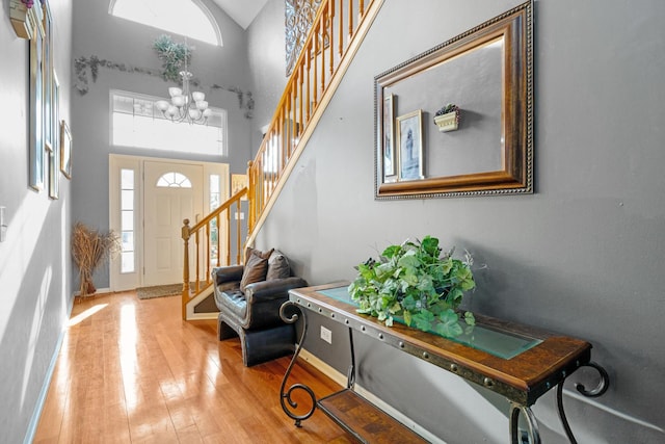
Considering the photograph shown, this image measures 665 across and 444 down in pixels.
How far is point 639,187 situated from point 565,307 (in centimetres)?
48

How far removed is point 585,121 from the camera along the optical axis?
4.00ft

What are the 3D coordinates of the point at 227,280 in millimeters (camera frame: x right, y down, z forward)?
(-1068, 589, 3475)

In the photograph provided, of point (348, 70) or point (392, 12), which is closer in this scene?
point (392, 12)

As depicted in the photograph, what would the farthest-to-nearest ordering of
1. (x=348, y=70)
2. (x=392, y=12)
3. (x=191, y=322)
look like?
(x=191, y=322) > (x=348, y=70) > (x=392, y=12)

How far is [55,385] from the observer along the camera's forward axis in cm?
241

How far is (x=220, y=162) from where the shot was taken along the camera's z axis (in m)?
6.16

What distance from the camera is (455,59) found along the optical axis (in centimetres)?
164

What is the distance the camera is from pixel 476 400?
5.12ft

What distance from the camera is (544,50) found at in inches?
52.5

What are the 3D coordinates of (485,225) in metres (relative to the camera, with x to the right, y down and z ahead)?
(0.69, 0.01, 1.54)

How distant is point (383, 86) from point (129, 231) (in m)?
5.00

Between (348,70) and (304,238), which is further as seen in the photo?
(304,238)

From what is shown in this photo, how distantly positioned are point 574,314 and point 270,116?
537 centimetres

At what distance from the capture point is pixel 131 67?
17.9 ft

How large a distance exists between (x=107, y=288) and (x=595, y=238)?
6045mm

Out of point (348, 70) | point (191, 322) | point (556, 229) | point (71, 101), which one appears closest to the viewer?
point (556, 229)

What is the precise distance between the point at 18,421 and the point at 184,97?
422 cm

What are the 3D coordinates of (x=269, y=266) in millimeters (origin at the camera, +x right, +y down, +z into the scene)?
(-561, 399, 3062)

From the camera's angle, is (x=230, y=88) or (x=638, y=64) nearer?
(x=638, y=64)

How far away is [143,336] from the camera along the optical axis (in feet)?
11.1

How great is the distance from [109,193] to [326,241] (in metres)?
4.34

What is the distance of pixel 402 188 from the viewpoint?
6.34ft
